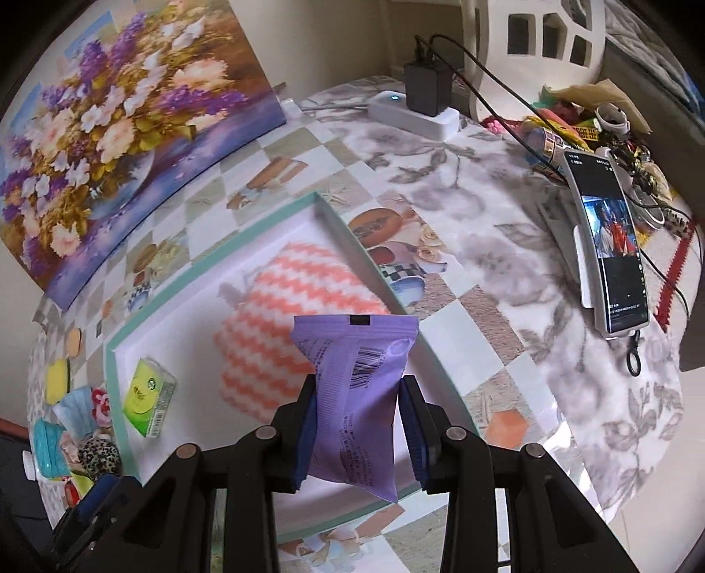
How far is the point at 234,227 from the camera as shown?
261 mm

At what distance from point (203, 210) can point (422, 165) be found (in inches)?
10.44

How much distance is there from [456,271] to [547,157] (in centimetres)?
18.0

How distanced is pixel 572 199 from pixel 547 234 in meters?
0.05

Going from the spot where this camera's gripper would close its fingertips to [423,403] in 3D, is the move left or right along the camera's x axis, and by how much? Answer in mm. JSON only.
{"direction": "right", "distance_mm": 23}

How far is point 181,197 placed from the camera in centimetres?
31.3

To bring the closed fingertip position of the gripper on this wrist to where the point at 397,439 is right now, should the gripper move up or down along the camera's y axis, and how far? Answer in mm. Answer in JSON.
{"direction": "down", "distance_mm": 49}

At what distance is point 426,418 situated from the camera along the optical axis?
84 mm

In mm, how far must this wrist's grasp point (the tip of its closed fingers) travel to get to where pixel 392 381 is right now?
26

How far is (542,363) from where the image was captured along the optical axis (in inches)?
6.38

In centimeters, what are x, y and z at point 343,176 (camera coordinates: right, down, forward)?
(-1.5, -14.1, 25.9)

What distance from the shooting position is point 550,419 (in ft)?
0.47

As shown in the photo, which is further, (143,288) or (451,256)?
(143,288)

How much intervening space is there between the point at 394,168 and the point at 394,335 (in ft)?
0.70

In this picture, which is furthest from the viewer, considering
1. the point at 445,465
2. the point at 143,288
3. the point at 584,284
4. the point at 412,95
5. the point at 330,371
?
the point at 143,288

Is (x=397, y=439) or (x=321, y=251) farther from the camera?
(x=321, y=251)

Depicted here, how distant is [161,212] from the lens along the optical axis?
1.029 feet

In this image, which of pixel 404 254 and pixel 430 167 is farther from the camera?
pixel 430 167

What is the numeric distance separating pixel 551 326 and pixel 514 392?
0.200 ft

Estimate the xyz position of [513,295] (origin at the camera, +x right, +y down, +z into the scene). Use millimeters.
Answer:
(120, -12, 183)

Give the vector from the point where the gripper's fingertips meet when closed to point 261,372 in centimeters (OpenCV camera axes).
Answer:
(-6.8, 0.7, 5.0)

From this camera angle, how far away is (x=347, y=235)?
20.2 centimetres

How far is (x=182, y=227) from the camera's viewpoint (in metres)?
0.28

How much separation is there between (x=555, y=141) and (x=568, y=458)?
0.30 m

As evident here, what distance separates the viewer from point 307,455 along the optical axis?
81 millimetres

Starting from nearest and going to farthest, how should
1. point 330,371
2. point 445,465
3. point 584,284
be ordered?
point 445,465, point 330,371, point 584,284

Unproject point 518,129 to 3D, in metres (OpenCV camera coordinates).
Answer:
(0.219, -0.245, 0.257)
